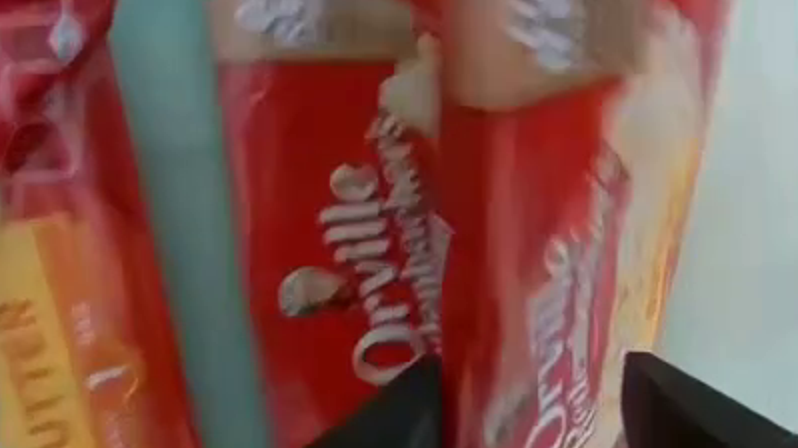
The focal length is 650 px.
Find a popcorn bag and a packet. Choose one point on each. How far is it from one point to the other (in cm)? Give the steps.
Popcorn bag: pixel (321, 21), depth ≈ 14.1 cm
Packet: pixel (15, 397), depth ≈ 11.5 cm
Gap in the image plane ≈ 9.1 cm
Depth gap = 14.1 - 11.5 = 2.6 cm
Straight-line distance = sqrt(gap in the image plane^2 + depth gap^2) = sqrt(9.1^2 + 2.6^2) = 9.5 cm
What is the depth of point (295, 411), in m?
0.15
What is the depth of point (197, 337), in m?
0.14
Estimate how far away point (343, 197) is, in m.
0.15
